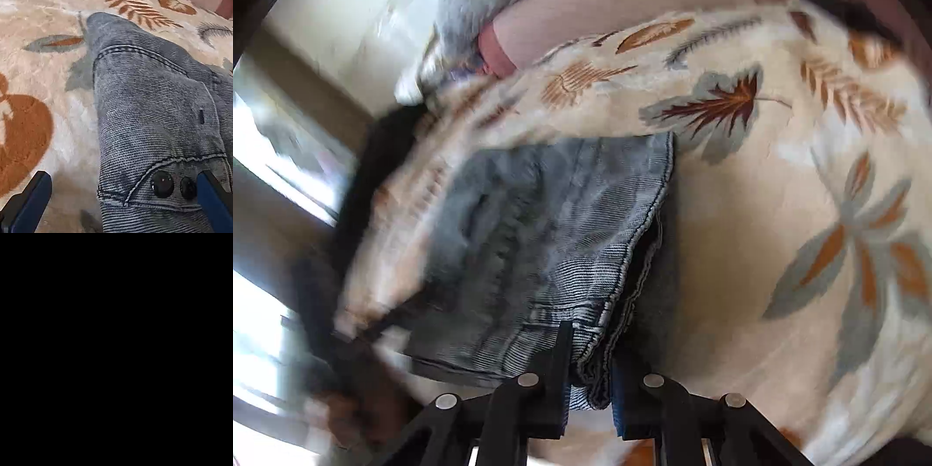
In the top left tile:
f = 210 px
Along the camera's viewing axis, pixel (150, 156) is ninety-nine millimetres out.
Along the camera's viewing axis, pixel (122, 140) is one hundred five millimetres out.
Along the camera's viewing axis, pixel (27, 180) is one hundred twelve millimetres out.
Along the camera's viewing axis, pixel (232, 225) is sixty-three millimetres out.
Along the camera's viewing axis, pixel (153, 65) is one hundred thirty-nine millimetres out.
